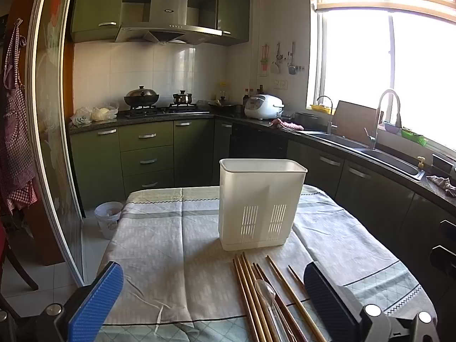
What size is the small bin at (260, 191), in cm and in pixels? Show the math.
Physical size ≈ 16.7 cm
Opposite edges: (261, 246), (263, 159)
Size in pixels = √((263 - 261)² + (246 - 159)²) = 87 px
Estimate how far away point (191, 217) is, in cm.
50.6
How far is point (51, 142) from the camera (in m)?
0.90
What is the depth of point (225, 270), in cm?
36.3
